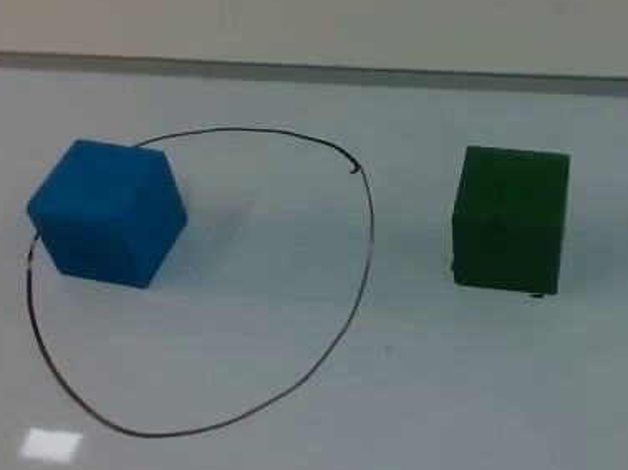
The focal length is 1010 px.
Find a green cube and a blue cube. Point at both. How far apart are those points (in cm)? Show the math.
Green cube: pixel (511, 207), depth: about 45.0 cm
Blue cube: pixel (108, 215), depth: about 46.4 cm
Difference across the image: about 18.3 cm
Depth difference = 46.4 - 45.0 = 1.4 cm
Total distance = sqrt(difference across the image^2 + depth difference^2) = sqrt(18.3^2 + 1.4^2) = 18.4 cm
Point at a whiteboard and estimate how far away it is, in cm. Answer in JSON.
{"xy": [529, 431], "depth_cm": 43.1}
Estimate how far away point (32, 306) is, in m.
0.501
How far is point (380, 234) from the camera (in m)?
0.516
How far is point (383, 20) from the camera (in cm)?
64.6
